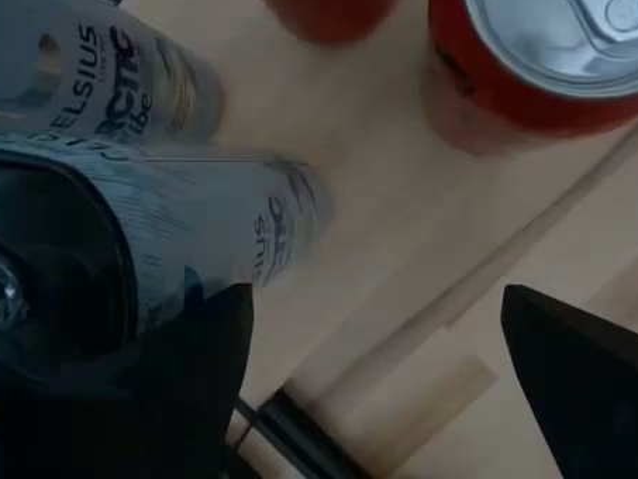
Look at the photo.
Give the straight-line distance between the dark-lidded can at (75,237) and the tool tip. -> Around 0.069 metres to the dark-lidded can at (75,237).
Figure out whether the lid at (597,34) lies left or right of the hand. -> Right, no doubt.
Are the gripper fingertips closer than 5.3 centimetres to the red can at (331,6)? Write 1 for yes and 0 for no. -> 0
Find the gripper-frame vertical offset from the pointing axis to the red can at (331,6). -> Go 0.076 metres up.
